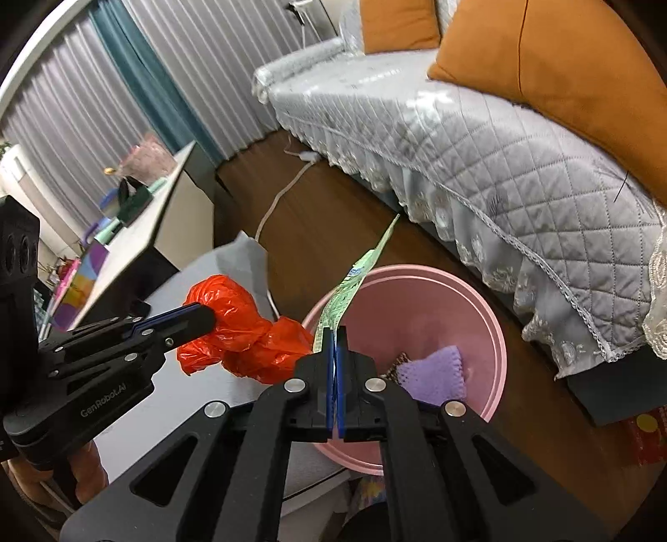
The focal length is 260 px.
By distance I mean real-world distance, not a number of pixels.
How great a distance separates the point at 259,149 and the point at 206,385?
194.5 centimetres

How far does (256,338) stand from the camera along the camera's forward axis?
160 mm

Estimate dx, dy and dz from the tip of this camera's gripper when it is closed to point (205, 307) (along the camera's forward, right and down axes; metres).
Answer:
(0.014, -0.080, -0.016)

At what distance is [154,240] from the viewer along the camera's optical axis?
1.419ft

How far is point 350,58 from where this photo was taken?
1062mm

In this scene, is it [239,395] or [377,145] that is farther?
[377,145]

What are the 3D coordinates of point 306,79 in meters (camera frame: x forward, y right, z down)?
(0.949, -0.127, -0.921)

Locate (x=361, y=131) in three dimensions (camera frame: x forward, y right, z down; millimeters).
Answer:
(532, 66, -332)

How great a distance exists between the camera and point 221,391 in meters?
0.267

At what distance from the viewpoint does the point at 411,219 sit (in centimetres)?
52.0

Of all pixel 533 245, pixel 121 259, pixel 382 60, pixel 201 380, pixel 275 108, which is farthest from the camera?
pixel 275 108

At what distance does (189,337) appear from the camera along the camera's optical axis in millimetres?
126

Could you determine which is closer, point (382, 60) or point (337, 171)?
point (382, 60)

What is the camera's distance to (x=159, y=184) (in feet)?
2.332

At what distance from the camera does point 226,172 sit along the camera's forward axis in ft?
5.818

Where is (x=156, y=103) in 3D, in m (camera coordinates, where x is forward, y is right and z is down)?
(1.289, -1.374, -1.325)

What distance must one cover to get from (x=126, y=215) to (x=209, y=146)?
1.587 meters

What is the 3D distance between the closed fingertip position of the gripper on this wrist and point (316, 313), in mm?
198

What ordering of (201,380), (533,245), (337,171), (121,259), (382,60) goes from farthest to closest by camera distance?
(337,171) > (382,60) > (121,259) > (201,380) > (533,245)

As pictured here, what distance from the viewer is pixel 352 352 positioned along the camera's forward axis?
100mm

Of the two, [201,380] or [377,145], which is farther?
[377,145]

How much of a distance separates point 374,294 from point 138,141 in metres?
2.314

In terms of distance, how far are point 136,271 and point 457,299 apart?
0.584 metres

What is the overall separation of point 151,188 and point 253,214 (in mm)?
518

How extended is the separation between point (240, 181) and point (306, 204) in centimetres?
76.7

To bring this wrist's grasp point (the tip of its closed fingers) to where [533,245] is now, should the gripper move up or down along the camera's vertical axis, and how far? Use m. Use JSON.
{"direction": "up", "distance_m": 0.072}

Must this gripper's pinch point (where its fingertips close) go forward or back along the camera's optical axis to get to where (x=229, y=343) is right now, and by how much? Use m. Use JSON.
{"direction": "forward", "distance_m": 0.021}
